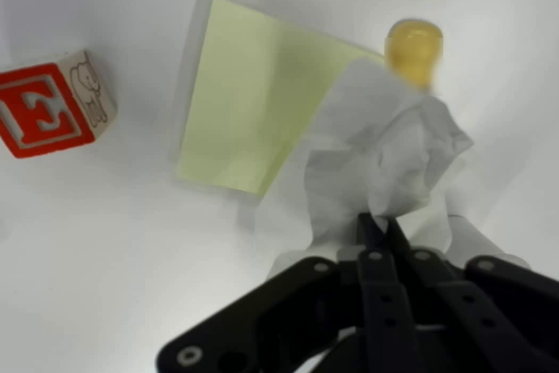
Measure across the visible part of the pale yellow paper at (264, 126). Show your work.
True size ≈ 7.8 cm
Opposite edges: (242, 190), (299, 27)
Size in pixels = √((299 - 242)² + (190 - 27)²) = 173 px
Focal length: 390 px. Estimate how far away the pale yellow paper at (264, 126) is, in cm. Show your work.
Distance from the camera = focal length × true size / size in pixels = 390 × 7.8 / 173 = 17.6 cm
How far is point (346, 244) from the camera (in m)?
0.16
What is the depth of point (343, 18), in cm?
16.5
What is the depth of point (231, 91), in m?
0.16
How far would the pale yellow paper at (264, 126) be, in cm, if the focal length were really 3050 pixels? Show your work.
Distance from the camera = focal length × true size / size in pixels = 3050 × 7.8 / 173 = 137.5 cm
